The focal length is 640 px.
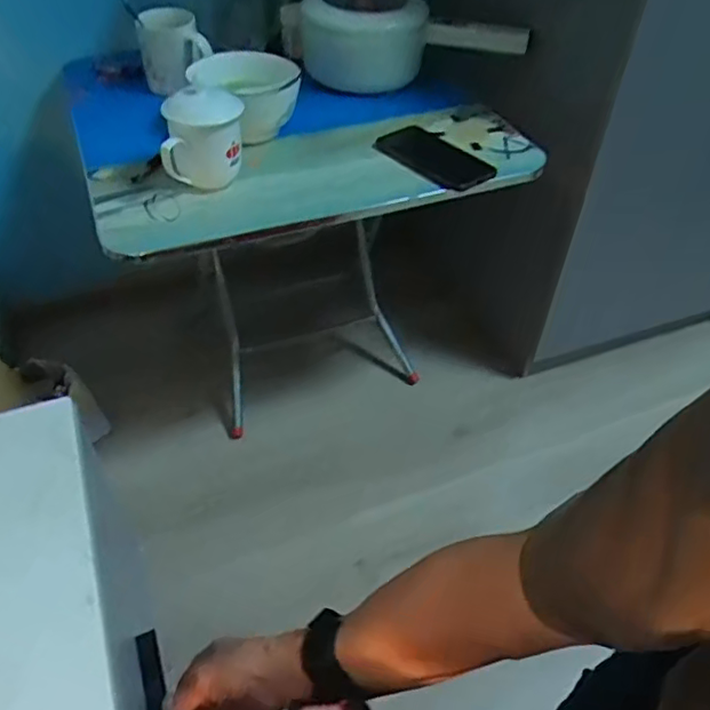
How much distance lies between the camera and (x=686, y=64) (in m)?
0.811

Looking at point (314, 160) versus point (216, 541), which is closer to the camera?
point (314, 160)

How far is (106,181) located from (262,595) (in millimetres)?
663

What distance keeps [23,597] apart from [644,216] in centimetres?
108.7

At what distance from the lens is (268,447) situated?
49.57 inches

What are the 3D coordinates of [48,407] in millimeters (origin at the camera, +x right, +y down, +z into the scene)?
(-304, 52, 633)

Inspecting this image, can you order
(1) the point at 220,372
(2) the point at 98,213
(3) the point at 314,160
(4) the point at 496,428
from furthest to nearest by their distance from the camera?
(1) the point at 220,372, (4) the point at 496,428, (3) the point at 314,160, (2) the point at 98,213

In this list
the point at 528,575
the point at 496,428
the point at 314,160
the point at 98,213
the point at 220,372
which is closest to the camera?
the point at 528,575

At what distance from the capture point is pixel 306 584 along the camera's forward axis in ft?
3.399

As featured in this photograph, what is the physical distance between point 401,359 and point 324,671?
87.1 cm

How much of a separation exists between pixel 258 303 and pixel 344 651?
1034mm

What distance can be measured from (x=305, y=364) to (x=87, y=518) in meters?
0.767

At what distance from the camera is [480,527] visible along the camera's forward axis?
1.025 meters

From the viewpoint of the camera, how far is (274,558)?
1.059 metres

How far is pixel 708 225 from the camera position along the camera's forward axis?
1.228 metres

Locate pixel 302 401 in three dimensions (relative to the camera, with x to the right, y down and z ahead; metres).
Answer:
(-0.106, 0.094, 1.284)

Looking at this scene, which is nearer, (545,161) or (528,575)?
(528,575)

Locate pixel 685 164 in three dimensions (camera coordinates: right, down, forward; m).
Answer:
(0.542, -0.313, 1.046)

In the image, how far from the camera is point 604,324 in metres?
1.298

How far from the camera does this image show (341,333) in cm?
136.4

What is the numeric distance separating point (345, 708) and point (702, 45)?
0.824 meters

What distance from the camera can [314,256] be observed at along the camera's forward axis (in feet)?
4.407

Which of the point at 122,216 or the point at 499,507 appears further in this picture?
the point at 499,507
